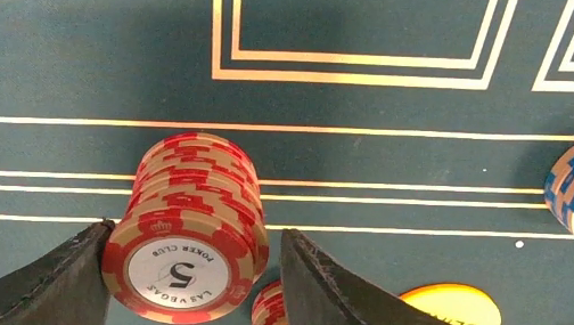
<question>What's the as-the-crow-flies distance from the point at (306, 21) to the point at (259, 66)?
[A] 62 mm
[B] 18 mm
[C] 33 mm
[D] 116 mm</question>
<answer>B</answer>
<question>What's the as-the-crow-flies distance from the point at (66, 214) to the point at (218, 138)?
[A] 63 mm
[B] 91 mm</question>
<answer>A</answer>
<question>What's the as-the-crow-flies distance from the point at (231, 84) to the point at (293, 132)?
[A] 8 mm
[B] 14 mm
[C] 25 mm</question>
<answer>C</answer>
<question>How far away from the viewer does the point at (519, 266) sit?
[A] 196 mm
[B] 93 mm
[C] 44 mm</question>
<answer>A</answer>
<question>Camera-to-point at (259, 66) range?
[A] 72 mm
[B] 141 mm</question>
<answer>B</answer>
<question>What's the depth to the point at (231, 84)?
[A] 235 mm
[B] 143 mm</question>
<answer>B</answer>
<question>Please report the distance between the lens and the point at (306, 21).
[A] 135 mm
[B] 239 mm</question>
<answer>A</answer>
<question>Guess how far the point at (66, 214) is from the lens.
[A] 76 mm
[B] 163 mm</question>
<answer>B</answer>
